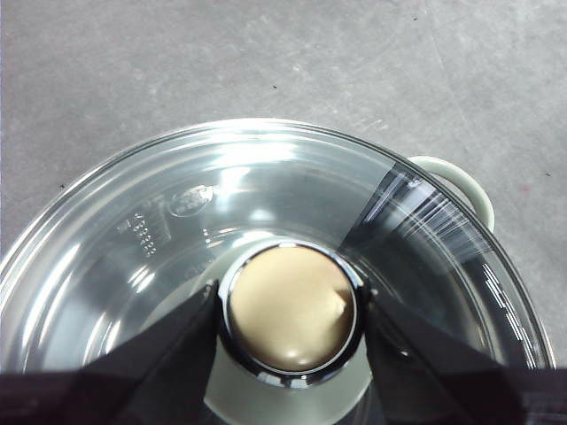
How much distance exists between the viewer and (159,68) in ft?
1.32

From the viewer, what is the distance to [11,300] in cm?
17.7

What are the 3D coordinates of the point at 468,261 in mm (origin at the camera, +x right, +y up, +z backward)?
(98, -27, -222)

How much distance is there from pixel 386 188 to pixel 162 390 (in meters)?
0.17

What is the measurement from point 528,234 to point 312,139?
269mm

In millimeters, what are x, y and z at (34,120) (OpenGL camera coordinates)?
(-228, 83, -362)

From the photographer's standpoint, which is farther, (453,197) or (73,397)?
(453,197)

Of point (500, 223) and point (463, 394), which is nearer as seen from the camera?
point (463, 394)

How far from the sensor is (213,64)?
16.40 inches

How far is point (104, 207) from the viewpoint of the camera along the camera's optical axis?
0.20 metres

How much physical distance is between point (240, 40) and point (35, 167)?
24.0 cm

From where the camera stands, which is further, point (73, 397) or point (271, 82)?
point (271, 82)

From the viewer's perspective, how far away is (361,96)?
0.43 meters

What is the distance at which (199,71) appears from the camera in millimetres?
409

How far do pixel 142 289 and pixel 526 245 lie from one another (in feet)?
1.12

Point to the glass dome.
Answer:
(177,230)

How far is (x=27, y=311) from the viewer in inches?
7.07

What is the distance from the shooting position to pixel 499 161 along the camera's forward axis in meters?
0.42
